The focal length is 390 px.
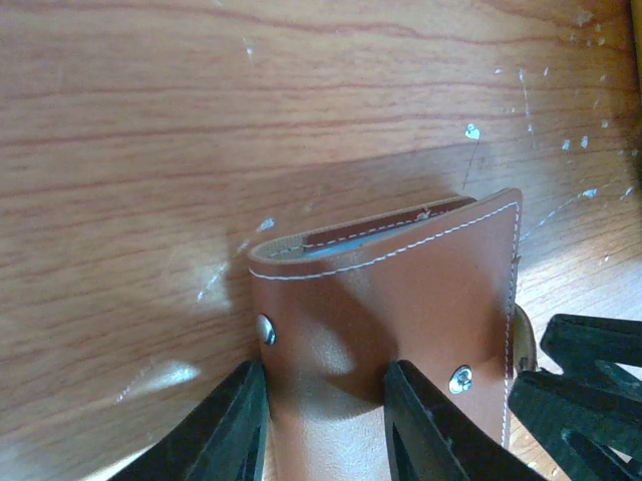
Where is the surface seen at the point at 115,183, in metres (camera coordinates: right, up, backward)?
(-0.036, 0.010, -0.069)

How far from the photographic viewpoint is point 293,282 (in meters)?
0.08

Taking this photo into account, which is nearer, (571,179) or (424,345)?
(424,345)

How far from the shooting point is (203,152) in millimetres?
75

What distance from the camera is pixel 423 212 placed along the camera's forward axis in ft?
0.35

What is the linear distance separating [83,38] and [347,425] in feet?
0.30

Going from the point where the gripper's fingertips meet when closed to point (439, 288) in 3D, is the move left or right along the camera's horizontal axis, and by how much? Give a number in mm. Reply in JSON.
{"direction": "right", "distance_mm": 29}

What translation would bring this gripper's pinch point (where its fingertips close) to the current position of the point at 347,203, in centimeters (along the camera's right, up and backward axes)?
(0.6, 4.4, -0.1)

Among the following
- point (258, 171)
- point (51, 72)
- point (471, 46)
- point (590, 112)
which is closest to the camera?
point (51, 72)

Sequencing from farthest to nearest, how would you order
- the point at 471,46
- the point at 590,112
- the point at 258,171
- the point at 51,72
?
the point at 590,112 → the point at 471,46 → the point at 258,171 → the point at 51,72

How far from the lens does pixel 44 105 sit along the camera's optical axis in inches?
2.38

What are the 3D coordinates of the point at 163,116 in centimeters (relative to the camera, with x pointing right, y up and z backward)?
(-2.8, 2.2, -7.0)

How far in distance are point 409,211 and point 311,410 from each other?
0.182 ft

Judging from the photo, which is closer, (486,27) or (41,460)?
(41,460)

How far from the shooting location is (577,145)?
144mm

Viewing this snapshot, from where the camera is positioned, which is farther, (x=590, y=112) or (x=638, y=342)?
(x=590, y=112)

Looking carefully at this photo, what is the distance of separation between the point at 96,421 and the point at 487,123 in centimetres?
12.4

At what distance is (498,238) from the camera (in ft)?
0.35

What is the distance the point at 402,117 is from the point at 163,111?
57mm

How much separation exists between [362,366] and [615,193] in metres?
0.15

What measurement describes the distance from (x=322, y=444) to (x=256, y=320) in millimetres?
34

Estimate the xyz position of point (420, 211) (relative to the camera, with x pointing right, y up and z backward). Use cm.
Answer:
(2.8, 0.8, -10.7)

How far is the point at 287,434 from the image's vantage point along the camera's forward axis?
0.09 meters

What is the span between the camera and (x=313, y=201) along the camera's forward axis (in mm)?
91

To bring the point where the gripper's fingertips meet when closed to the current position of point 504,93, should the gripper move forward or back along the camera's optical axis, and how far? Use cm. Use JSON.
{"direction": "forward", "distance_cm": 1.9}

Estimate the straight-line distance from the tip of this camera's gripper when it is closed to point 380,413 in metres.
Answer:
0.02

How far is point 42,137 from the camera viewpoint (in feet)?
0.20
